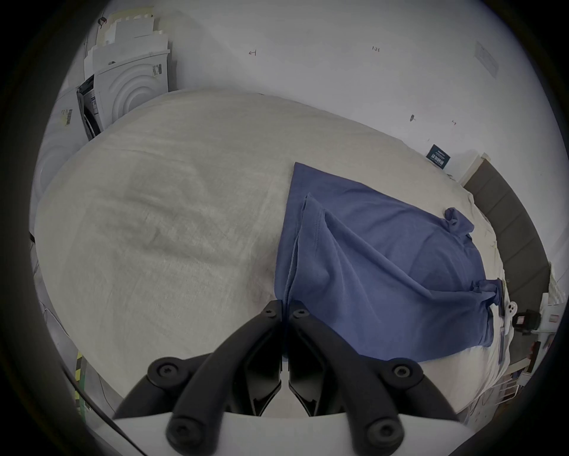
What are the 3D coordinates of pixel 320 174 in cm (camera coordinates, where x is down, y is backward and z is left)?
(-10.7, -31.7, -7.0)

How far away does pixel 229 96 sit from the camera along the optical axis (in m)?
0.61

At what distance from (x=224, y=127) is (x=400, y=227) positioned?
485 millimetres

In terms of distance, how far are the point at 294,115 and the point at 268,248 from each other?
560mm

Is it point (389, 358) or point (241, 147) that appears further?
point (241, 147)

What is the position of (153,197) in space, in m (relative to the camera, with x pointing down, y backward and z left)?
(-0.052, -0.221, 0.219)

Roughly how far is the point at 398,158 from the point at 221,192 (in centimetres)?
65.0

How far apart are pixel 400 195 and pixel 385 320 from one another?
314mm

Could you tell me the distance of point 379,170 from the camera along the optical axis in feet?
1.33

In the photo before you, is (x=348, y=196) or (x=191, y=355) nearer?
(x=191, y=355)

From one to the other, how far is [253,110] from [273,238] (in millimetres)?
525

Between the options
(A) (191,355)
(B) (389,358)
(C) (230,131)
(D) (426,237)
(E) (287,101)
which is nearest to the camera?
(A) (191,355)

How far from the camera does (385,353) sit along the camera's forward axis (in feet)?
0.51

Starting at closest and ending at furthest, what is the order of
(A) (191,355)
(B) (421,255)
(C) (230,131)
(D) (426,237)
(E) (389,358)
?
(A) (191,355) → (E) (389,358) → (B) (421,255) → (D) (426,237) → (C) (230,131)

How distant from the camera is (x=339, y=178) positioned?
32.2 cm

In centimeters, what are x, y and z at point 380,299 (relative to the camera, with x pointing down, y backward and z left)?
(9.9, -19.8, -13.4)

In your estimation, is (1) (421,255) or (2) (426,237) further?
(2) (426,237)

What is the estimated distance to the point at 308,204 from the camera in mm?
252

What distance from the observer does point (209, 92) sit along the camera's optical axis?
639 millimetres

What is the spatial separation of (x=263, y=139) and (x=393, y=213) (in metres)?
0.34

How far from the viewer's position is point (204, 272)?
0.18m

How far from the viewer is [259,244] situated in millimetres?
213

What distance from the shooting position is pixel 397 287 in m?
0.21
